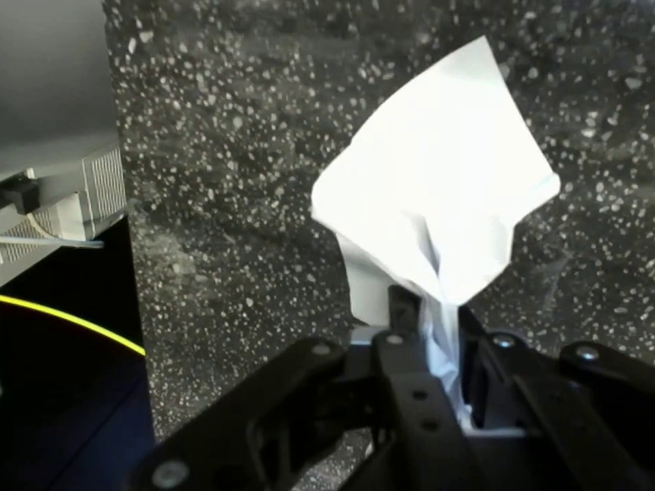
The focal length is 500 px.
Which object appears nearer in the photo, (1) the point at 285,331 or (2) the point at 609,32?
(2) the point at 609,32

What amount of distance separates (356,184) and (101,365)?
30.26 inches

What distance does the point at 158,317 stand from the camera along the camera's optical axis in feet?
0.757

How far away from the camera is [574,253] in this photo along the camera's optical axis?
0.158 m

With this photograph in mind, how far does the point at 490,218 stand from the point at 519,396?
0.059 meters

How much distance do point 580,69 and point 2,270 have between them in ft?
2.067

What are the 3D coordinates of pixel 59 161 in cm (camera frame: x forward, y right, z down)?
(60.5, -32.1, -10.1)

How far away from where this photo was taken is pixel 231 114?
166 mm

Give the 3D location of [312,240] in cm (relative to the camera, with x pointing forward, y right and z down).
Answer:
(18.3, -0.5, -0.2)

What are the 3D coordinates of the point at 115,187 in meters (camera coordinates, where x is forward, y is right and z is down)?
(0.733, -0.309, -0.085)

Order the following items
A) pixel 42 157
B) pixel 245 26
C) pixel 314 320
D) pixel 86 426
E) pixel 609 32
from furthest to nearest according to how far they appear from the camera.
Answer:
pixel 86 426
pixel 42 157
pixel 314 320
pixel 245 26
pixel 609 32

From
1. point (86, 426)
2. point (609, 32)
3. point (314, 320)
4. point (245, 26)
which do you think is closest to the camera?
point (609, 32)

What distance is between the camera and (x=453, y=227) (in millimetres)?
144

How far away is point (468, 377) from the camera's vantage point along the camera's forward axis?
13.1 cm

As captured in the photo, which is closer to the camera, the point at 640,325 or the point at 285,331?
the point at 640,325

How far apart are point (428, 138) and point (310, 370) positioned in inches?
2.99

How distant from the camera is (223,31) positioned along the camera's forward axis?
0.500 feet

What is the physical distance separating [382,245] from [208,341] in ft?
0.387

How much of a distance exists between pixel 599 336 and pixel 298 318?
0.111m

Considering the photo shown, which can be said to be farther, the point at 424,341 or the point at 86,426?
the point at 86,426

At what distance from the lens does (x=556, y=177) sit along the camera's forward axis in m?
0.142

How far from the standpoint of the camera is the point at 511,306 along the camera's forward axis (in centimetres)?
17.4

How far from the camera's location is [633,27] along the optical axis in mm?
123
